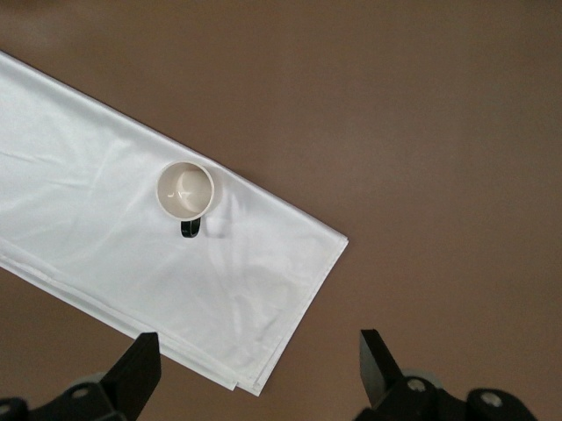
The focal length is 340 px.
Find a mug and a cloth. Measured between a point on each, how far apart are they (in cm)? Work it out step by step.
Mug: pixel (186, 192), depth ≈ 60.7 cm
Cloth: pixel (106, 228), depth ≈ 61.8 cm
Difference across the image ≈ 16.4 cm
Depth difference = 61.8 - 60.7 = 1.1 cm
Straight-line distance = √(difference across the image² + depth difference²) = √(16.4² + 1.1²) = 16.4 cm
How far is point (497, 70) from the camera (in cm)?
57.5
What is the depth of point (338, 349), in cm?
61.5
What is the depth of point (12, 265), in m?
0.622
